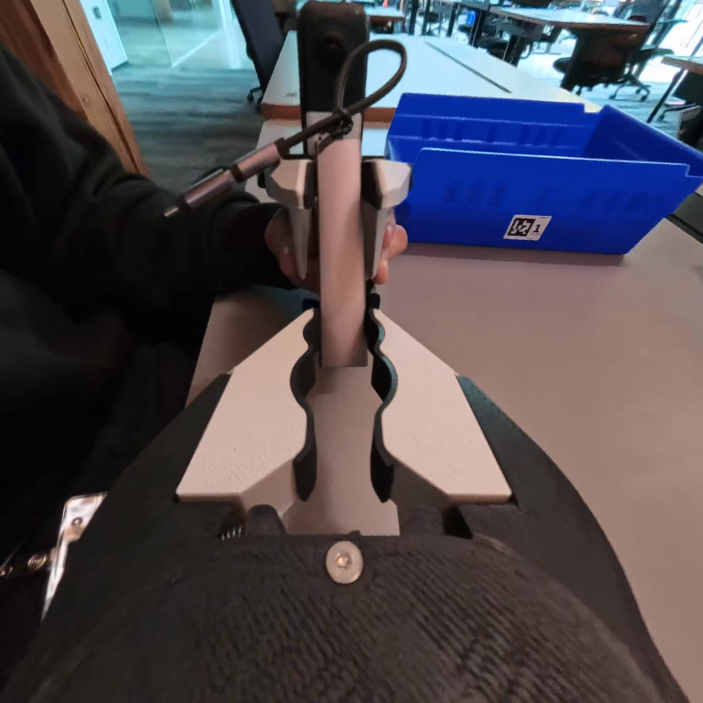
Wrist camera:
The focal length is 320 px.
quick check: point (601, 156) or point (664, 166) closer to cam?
point (664, 166)
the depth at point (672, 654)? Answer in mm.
161 mm
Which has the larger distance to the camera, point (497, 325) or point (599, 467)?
point (497, 325)
